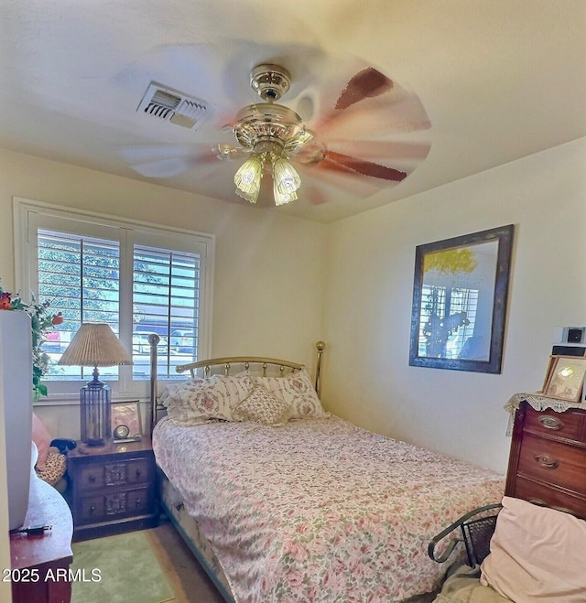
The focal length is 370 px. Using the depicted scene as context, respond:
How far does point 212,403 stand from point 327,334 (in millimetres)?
1351

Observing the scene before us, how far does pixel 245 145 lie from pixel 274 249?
172 cm

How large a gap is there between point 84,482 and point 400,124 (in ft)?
9.01

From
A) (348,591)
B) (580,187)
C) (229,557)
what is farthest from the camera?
(580,187)

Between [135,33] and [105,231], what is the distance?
1.63 meters

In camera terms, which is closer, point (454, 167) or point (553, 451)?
point (553, 451)

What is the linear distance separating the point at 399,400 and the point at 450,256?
1.10m

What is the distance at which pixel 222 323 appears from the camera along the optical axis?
311 centimetres

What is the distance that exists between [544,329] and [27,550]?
7.56 feet

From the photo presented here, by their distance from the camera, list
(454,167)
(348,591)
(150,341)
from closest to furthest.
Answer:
(348,591) < (454,167) < (150,341)

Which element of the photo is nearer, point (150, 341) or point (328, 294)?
point (150, 341)

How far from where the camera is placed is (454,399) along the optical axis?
7.72 feet

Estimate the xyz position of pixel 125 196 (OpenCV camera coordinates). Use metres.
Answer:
(-1.23, -0.77, 2.72)

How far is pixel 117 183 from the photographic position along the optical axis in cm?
269

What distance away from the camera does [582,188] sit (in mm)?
1834

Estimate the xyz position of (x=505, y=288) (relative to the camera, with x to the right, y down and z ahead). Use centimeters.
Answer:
(121, -7, 210)

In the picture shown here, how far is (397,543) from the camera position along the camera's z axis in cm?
137

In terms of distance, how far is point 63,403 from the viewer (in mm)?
2498

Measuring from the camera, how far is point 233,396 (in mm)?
2730

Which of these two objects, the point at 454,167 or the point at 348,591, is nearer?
the point at 348,591

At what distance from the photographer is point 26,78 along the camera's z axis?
1.54 m

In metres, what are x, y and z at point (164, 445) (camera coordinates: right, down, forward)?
(-0.84, 0.94, 2.41)

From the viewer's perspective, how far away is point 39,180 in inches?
95.1
